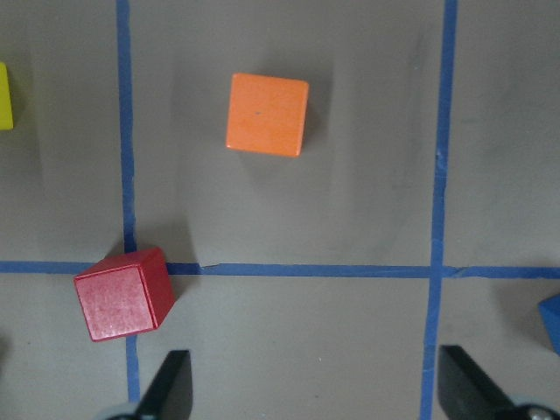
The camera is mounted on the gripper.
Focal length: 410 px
**Question:** Can I get the width of the red block at pixel (x=125, y=292), in inches? Tell me briefly.
**Answer:** roughly 2.5in

**Question:** Out of the blue block at pixel (x=547, y=311) and the red block at pixel (x=125, y=292), which is closer in? Answer in a sentence.
**Answer:** The red block sits closer.

